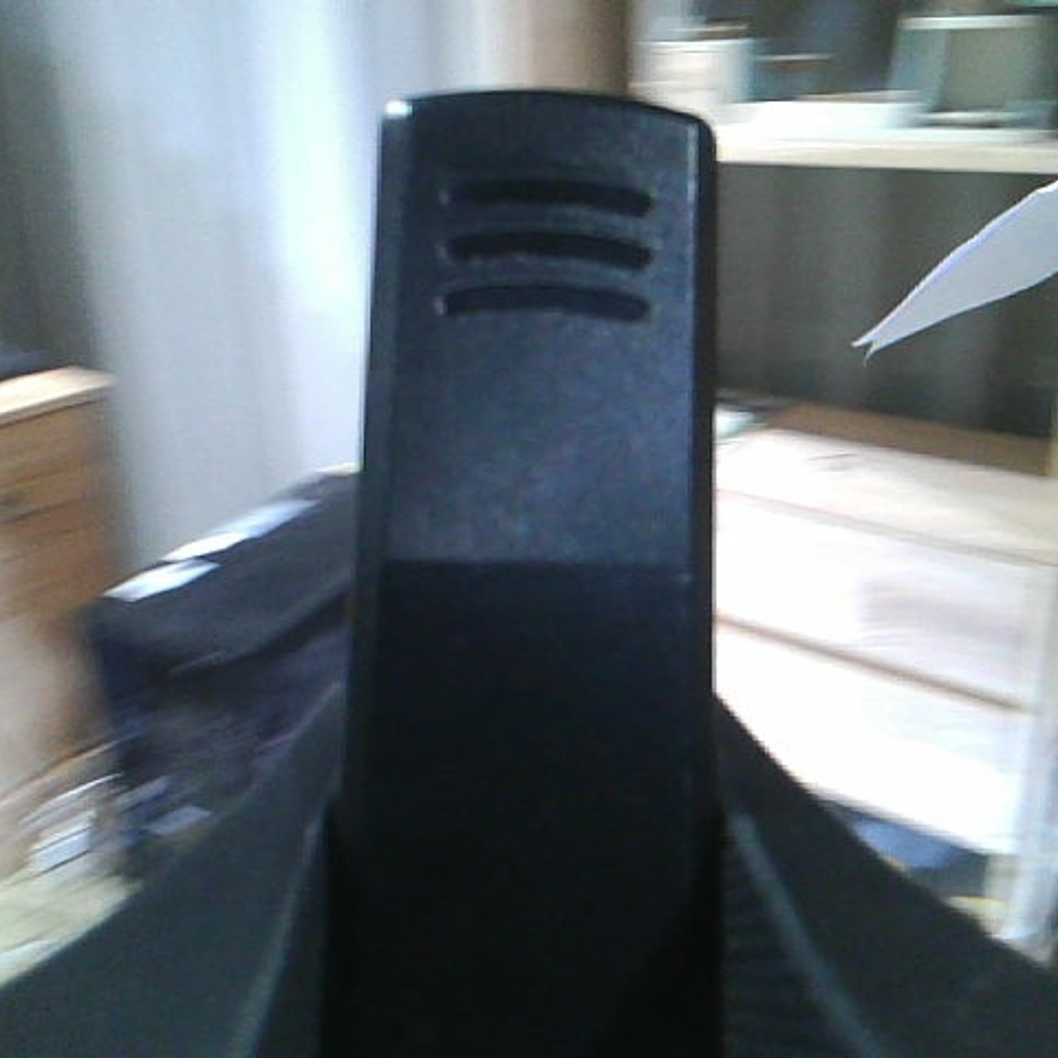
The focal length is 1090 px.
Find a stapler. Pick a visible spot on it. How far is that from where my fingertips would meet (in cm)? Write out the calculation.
Where the fingertips would meet: pixel (521, 752), depth ≈ 12.0 cm
Stapler: pixel (532, 552), depth ≈ 9.4 cm
Ahead = object depth - fingertip depth = 9.4 - 12.0 = -2.6 cm
Right of the fingertips ≈ 0.1 cm
Down from the fingertips ≈ -2.4 cm
Distance = sqrt(ahead^2 + right^2 + down^2) = sqrt((-2.6)^2 + 0.1^2 + (-2.4)^2) = 3.5 cm
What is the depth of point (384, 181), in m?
0.100
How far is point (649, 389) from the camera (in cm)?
9.6
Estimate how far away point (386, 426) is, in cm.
9.5
